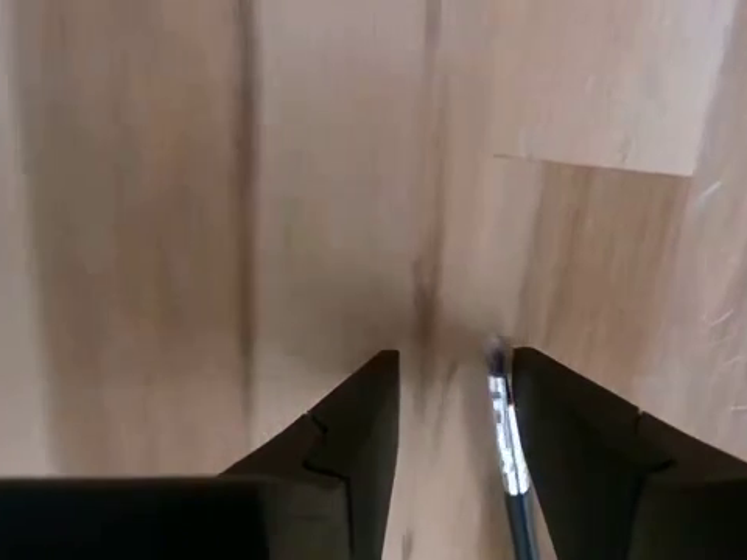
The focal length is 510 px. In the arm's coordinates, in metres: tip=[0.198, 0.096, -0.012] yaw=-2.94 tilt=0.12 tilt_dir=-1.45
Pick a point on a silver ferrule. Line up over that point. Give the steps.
Silver ferrule: at (500, 419)
Going straight down, the gripper lands at: (464, 364)
Offset right in the image ≈ 0.008 m
Offset up in the image ≈ -0.012 m
Image right, in the arm's axes = (cos(yaw), sin(yaw)) = (cos(-2.94), sin(-2.94)) = (-0.980, -0.200)
Image up, in the arm's axes = (-sin(yaw), cos(yaw)) = (0.200, -0.980)
Move = offset right × image right + offset up × image up = 0.008 × (-0.980, -0.200) + (-0.012) × (0.200, -0.980) = (-0.010, 0.010) m
New position = tip + move = (0.198, 0.096) + (-0.010, 0.010) = (0.188, 0.106) m
Distance to move = √((-0.010)² + 0.010²) = 0.014 m
Lined up to begin with (within 0.02 m)? 0.014 < 0.02, so yes
